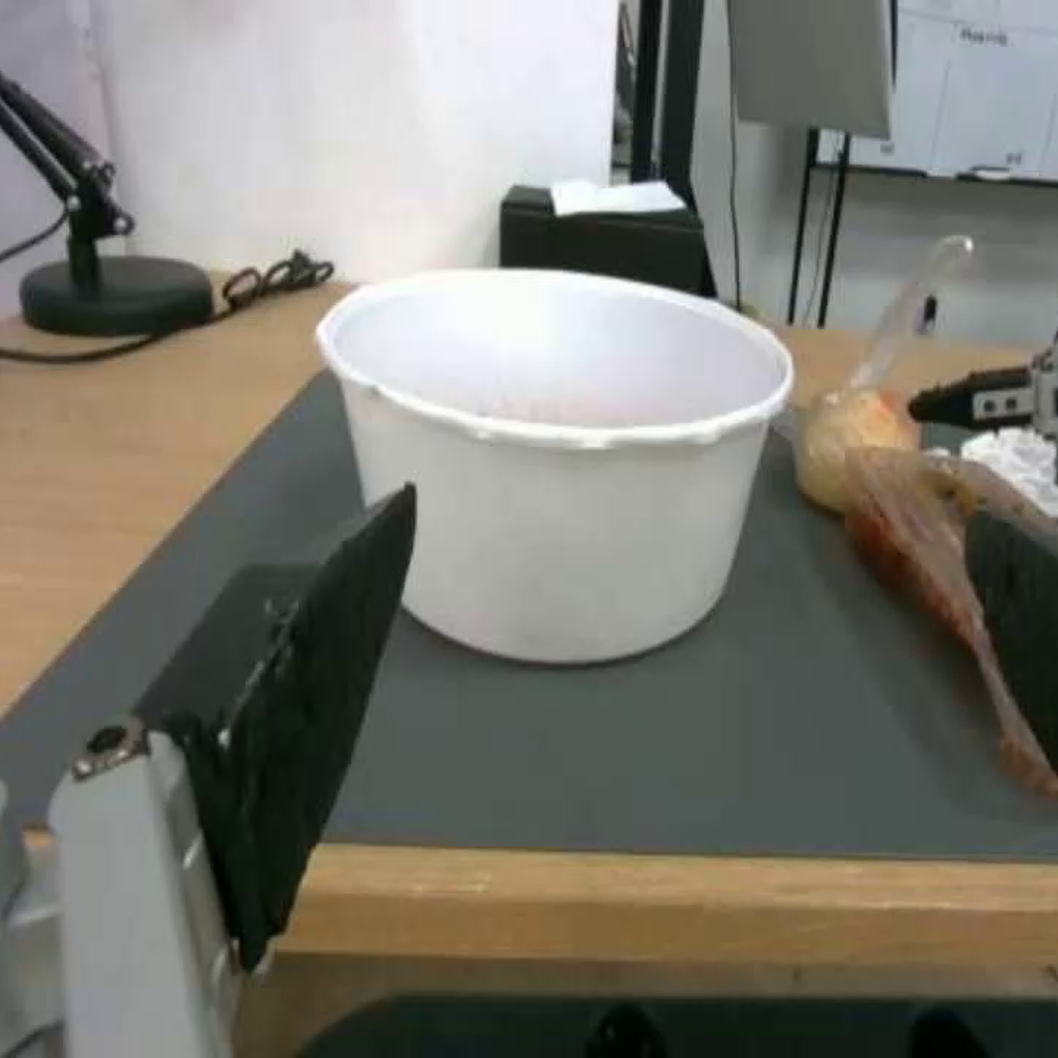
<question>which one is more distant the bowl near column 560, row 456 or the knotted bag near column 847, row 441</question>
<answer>knotted bag</answer>
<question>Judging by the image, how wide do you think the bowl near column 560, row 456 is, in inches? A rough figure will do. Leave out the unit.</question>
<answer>7</answer>
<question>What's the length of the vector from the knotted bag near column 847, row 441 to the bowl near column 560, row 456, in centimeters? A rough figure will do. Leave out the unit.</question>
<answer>24</answer>
